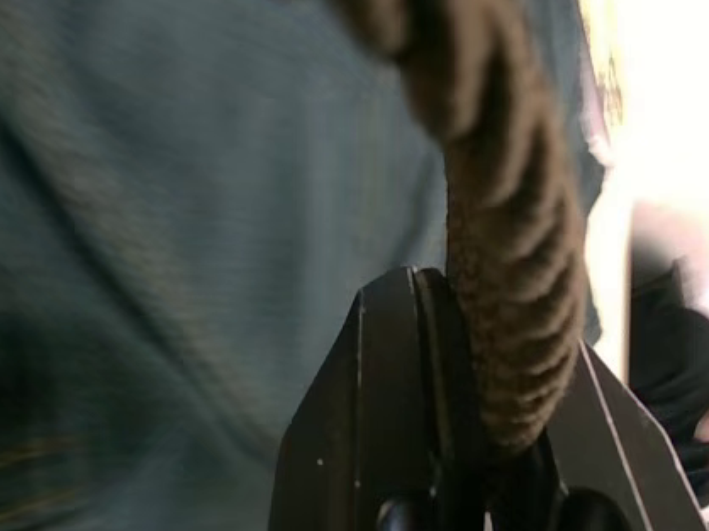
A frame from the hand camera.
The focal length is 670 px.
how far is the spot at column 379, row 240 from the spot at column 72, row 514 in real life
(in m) around 0.142 m
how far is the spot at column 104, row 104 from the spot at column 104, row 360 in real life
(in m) around 0.052 m
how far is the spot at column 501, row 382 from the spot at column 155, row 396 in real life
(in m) around 0.101 m
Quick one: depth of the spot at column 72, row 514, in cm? around 12.3 cm
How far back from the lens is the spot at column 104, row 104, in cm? around 14.0 cm
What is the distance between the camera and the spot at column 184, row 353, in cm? around 15.2 cm
